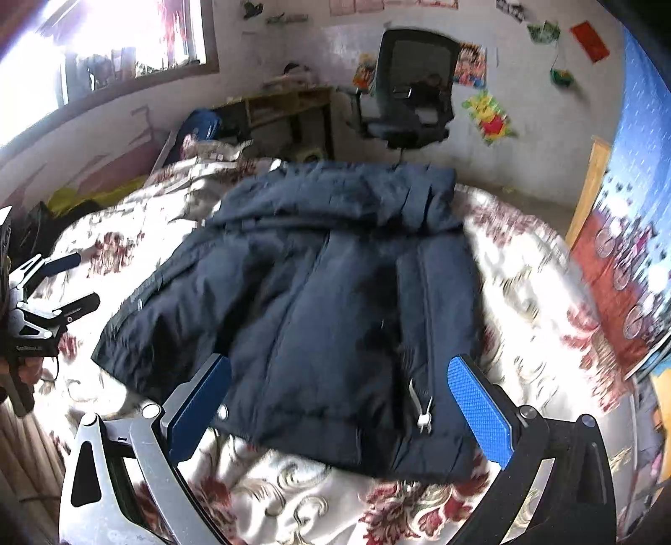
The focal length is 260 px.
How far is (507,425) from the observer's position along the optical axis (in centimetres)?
5.8

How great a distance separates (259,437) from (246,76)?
191.4cm

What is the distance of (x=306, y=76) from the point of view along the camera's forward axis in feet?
4.75

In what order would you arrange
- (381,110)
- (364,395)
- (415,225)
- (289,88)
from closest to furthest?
(364,395) → (415,225) → (381,110) → (289,88)

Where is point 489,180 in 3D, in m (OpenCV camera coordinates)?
(1.213, -0.821, 1.682)

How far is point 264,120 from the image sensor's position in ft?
3.41

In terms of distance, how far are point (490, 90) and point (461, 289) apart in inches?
75.55

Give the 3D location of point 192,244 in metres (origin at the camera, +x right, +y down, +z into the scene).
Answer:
(-0.237, -0.063, 0.368)

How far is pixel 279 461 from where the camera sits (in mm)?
203

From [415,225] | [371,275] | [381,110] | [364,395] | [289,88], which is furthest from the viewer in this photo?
[289,88]

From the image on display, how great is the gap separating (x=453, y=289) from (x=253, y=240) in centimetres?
28.8

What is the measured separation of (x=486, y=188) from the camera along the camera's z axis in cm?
163.2

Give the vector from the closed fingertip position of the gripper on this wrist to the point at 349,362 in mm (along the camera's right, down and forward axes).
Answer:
(9, 37, 102)

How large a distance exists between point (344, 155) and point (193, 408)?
2.25m

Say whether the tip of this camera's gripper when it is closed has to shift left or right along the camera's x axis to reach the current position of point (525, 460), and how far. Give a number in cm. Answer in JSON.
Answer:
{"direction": "right", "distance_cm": 4.9}

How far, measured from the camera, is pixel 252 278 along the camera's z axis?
1.010 feet

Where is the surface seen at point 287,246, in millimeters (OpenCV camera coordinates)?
(-72, -52, 360)

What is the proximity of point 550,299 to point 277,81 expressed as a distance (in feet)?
6.33

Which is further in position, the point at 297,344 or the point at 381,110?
the point at 381,110

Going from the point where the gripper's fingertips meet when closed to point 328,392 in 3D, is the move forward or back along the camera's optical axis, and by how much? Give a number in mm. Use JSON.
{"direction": "forward", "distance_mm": 84}

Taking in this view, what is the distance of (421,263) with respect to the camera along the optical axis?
32.9 cm

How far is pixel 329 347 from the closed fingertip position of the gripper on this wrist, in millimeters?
111

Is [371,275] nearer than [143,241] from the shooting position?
Yes

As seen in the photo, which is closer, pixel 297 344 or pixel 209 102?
pixel 297 344

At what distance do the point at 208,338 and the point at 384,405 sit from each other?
0.20m

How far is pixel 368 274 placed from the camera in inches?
12.12

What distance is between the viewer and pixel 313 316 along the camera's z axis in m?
0.26
